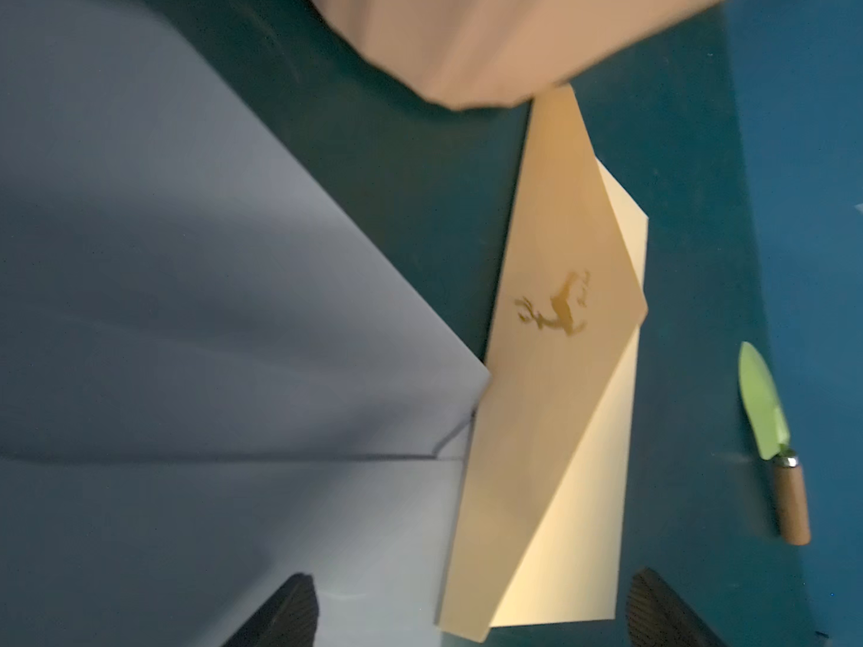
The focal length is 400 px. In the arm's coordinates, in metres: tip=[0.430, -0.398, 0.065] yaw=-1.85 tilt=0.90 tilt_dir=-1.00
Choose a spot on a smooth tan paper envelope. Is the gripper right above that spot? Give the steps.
Smooth tan paper envelope: pixel (571, 359)
Going straight down, the gripper lands at: (384, 532)
Offset right in the picture ≈ 0.056 m
Offset up in the picture ≈ 0.055 m
Picture right, in the arm's axes = (cos(yaw), sin(yaw)) = (cos(-1.85), sin(-1.85)) = (-0.276, -0.961)
Picture up, in the arm's axes = (-sin(yaw), cos(yaw)) = (0.961, -0.276)
Move = offset right × picture right + offset up × picture up = 0.056 × (-0.276, -0.961) + 0.055 × (0.961, -0.276) = (0.037, -0.069) m
Target = tip + move = (0.430, -0.398) + (0.037, -0.069) = (0.467, -0.467) m
Distance to move = √(0.037² + (-0.069)²) = 0.078 m
Lined up (within 0.02 m)? 0.078 ≥ 0.02, so no
